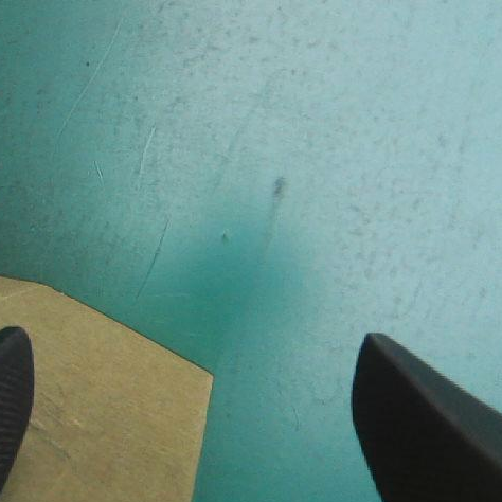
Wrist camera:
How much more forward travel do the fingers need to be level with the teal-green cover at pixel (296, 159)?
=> 15.9 centimeters.
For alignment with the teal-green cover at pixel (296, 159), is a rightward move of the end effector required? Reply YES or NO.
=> YES.
